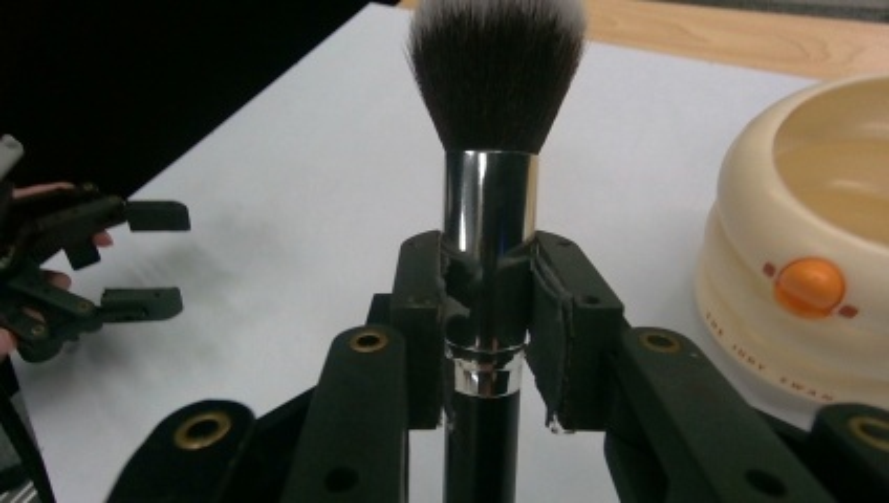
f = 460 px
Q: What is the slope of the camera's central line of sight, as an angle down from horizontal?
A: 52 deg.
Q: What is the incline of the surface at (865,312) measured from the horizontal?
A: 77 deg.
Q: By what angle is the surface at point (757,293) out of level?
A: 87 deg.
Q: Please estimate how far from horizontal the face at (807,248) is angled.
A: 47 deg.
